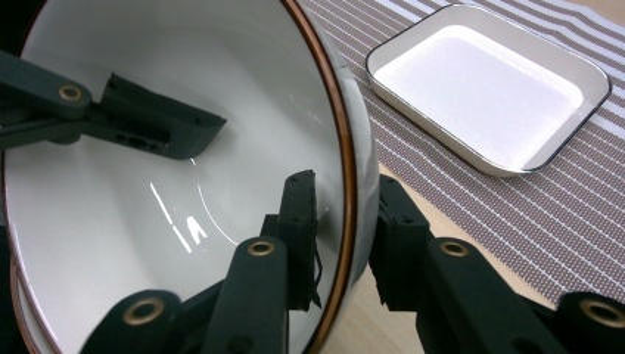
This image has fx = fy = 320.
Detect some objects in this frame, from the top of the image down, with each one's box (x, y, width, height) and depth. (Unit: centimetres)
1. striped placemat: [301, 0, 324, 302], 20.2 cm
2. white enamel tray: [367, 6, 243, 171], 26.0 cm

